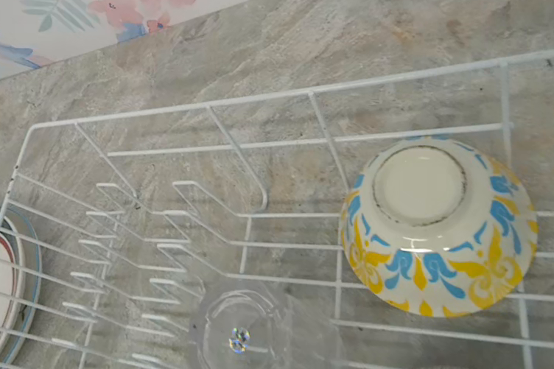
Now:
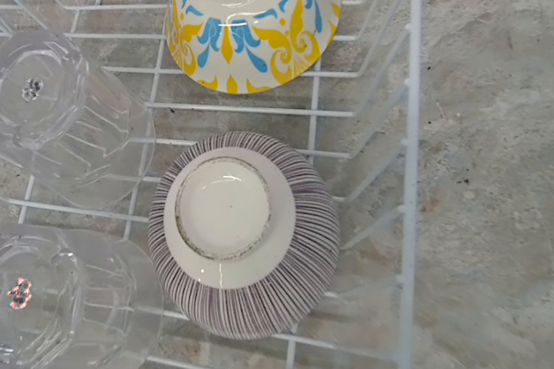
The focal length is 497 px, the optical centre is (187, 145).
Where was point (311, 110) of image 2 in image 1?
[523, 339]
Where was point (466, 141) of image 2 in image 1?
out of view
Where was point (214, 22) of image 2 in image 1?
[404, 254]
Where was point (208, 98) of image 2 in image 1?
[397, 314]
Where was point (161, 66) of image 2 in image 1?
[342, 279]
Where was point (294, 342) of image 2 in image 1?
out of view
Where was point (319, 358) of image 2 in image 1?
out of view
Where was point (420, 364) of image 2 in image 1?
out of view
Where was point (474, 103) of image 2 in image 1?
out of view
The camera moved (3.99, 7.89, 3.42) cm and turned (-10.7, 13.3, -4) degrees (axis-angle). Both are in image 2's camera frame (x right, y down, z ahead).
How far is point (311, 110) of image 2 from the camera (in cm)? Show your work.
Match in image 1: (523, 339)
Lens distortion: small, but non-square pixels can throw off triangulation
Depth ≈ 31.0 cm
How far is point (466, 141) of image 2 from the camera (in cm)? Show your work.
Match in image 1: out of view, so can't triangulate
Depth ≈ 30.3 cm
